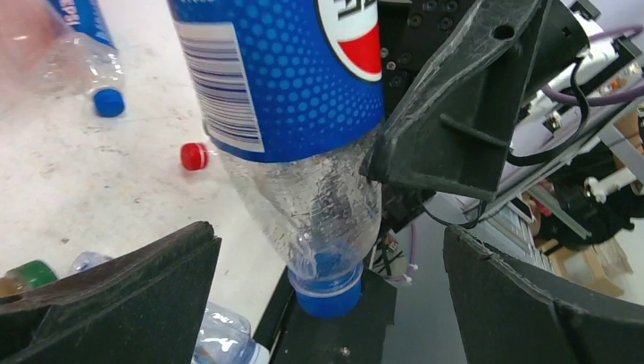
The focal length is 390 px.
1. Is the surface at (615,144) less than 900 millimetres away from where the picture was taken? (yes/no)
yes
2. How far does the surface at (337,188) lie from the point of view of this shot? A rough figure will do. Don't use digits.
one hundred eighteen millimetres
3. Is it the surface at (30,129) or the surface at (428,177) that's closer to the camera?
the surface at (428,177)
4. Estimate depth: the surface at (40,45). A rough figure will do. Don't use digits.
four hundred thirty-six millimetres
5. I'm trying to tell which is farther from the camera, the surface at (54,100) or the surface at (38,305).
the surface at (54,100)
